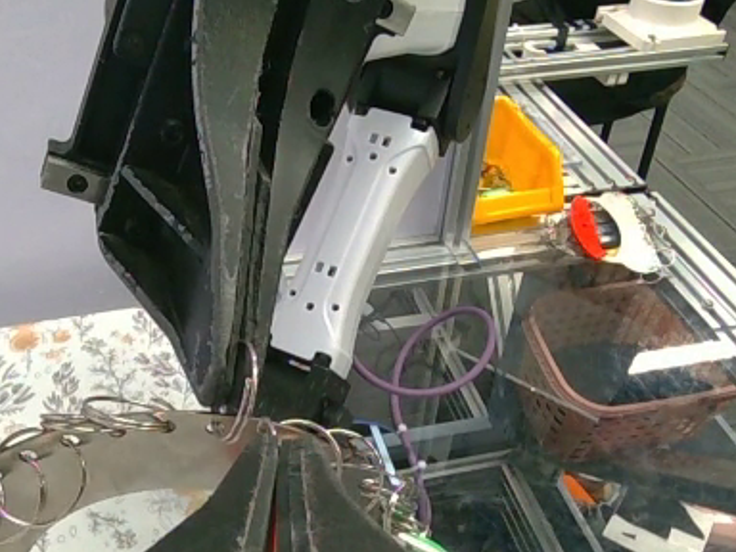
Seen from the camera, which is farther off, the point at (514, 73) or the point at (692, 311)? The point at (514, 73)
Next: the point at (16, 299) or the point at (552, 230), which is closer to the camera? The point at (16, 299)
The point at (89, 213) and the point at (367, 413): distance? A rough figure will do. 0.36 meters
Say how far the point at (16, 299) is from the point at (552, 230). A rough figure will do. 0.63 meters
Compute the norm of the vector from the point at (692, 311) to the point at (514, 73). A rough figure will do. 0.59 meters
